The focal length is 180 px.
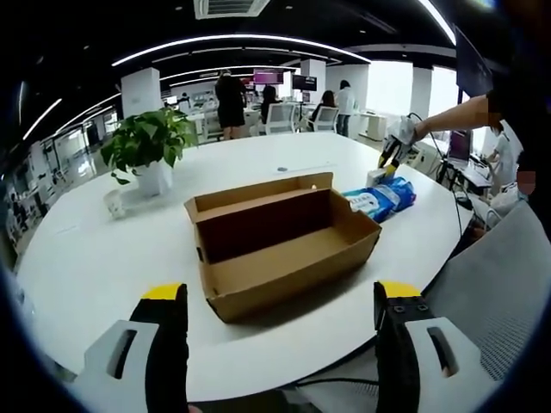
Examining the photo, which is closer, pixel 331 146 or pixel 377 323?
pixel 377 323

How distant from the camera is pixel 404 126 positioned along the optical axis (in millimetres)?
376

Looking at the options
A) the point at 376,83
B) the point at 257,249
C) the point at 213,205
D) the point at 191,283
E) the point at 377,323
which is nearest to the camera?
the point at 377,323

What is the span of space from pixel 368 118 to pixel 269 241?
17.135 feet

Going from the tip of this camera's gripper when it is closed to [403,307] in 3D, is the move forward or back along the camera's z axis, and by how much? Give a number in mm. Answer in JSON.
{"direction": "back", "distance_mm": 57}

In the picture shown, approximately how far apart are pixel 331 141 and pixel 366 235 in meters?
0.907

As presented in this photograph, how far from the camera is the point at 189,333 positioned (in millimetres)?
204

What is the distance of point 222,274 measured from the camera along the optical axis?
1.003 feet

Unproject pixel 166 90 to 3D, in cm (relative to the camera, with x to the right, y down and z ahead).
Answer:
(-406.2, -402.1, 448.6)

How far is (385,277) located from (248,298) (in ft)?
0.855

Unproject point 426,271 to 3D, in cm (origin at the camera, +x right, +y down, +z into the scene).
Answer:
(31.9, 14.7, 28.6)

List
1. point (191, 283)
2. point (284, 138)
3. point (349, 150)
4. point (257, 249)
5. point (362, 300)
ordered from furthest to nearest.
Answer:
point (284, 138) > point (349, 150) > point (257, 249) > point (191, 283) > point (362, 300)

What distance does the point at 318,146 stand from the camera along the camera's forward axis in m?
0.974

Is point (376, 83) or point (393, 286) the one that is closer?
point (393, 286)

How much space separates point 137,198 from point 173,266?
41.7 cm

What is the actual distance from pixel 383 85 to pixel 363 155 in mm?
5277

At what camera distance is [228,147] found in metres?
0.970

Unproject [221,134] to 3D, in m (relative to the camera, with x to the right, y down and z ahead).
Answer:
(-1.042, -1.216, 2.861)

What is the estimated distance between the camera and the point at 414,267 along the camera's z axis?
30.2cm

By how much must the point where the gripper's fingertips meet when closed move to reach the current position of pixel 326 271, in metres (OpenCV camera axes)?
(0.070, 0.049, 0.130)

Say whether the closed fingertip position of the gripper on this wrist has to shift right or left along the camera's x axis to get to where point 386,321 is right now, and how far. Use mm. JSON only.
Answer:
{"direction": "right", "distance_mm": 55}

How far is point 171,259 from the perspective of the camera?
325 millimetres

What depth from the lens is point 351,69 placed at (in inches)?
185.12

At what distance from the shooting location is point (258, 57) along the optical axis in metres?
4.859

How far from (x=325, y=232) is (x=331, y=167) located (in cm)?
40.3

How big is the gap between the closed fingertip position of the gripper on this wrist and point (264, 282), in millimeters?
89
